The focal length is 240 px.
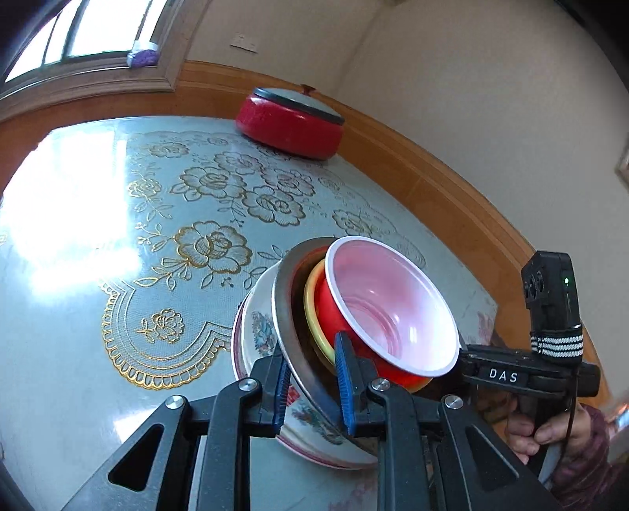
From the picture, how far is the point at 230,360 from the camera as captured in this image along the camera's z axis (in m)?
0.185

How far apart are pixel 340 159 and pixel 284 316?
80.9 cm

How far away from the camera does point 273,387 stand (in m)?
0.079

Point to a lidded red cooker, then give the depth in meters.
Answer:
(288, 125), 0.532 meters

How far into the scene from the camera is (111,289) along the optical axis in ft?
0.550

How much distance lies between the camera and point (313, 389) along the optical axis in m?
0.097

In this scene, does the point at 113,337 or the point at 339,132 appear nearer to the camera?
the point at 113,337

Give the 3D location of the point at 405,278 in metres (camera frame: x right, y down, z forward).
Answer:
(0.076, 0.003, 0.188)

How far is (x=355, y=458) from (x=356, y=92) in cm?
187.9

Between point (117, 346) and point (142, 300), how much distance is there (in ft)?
0.172

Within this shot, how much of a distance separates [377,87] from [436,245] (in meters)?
1.330

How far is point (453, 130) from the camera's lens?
1.007 meters

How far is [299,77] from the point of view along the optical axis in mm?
1178

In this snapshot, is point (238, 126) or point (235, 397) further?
point (238, 126)

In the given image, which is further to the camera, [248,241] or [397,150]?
[397,150]

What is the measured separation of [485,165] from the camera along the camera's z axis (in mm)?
942

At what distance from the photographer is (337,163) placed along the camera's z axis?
731 millimetres

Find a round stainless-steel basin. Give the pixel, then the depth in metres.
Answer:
(285,333), 0.109 metres

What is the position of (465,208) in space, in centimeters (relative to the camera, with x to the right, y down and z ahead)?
(83.3, -36.2, 109.6)
